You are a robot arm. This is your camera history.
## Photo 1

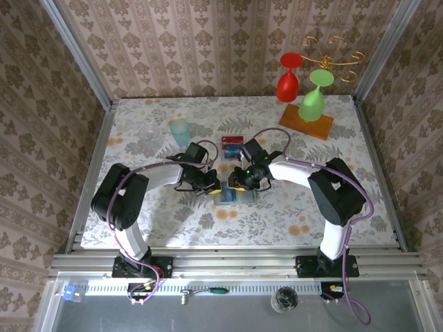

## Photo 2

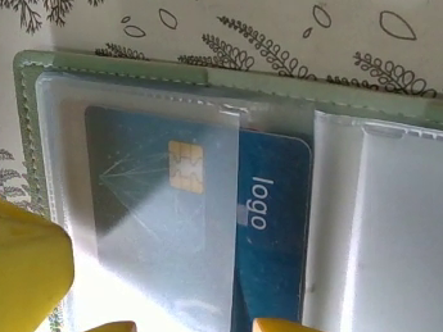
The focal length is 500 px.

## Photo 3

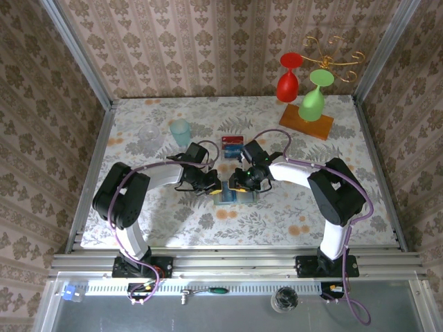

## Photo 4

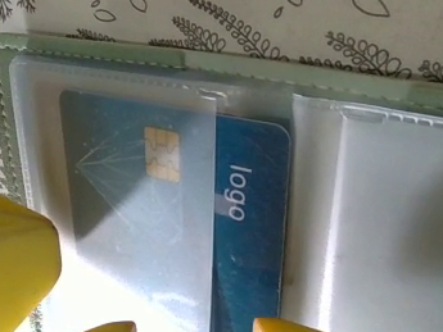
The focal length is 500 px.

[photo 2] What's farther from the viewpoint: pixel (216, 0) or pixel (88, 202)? pixel (88, 202)
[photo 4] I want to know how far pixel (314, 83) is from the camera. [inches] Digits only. 3.5
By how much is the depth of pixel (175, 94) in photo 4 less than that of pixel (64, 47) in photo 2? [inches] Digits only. 0.9
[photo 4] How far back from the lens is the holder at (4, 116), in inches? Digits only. 5.5
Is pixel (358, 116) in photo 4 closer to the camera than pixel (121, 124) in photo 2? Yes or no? Yes
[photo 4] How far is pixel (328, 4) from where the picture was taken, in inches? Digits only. 3.3
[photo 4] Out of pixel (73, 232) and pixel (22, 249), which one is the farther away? pixel (73, 232)
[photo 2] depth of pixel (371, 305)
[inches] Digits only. 3.8
